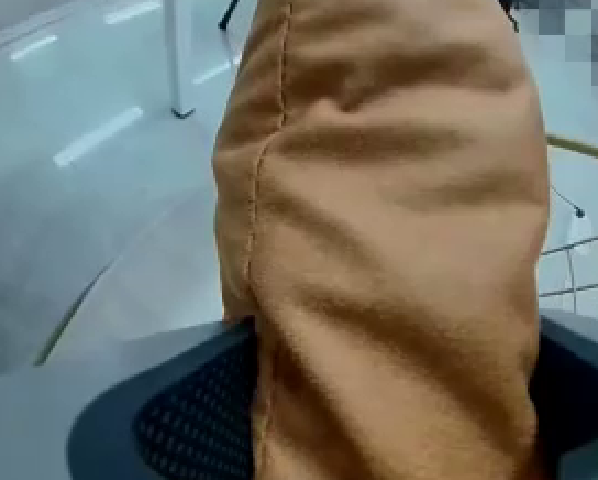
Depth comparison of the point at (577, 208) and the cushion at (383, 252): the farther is the point at (577, 208).
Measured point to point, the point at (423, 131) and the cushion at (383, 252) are 3.5 cm apart.
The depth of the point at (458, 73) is 8.2 cm.
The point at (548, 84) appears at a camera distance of 159.3 cm.
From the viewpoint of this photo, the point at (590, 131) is 140.0 cm away.
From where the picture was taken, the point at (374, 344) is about 8.6 cm away.
